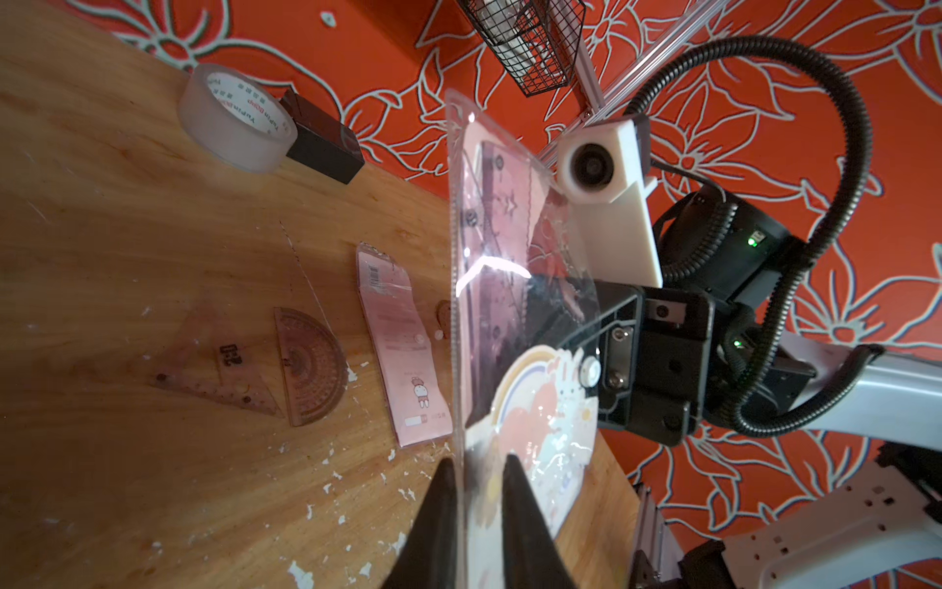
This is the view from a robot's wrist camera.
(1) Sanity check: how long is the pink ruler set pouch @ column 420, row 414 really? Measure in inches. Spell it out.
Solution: Nine inches
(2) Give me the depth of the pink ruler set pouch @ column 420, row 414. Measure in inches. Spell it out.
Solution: Thirteen inches
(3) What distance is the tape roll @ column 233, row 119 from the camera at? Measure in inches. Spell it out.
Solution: Thirteen inches
